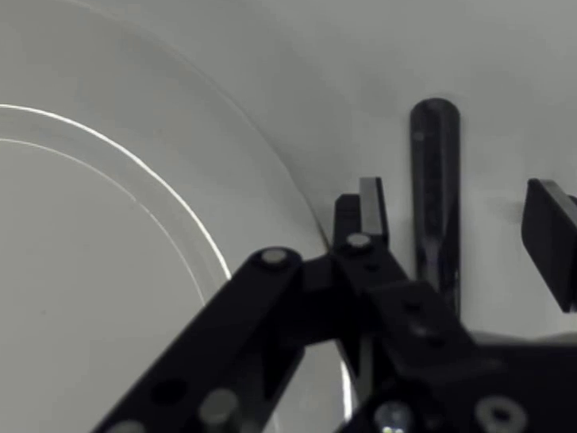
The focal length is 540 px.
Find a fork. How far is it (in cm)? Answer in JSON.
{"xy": [436, 179], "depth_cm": 17.3}
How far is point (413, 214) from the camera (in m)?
0.175
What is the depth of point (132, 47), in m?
0.179
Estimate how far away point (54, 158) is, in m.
0.181
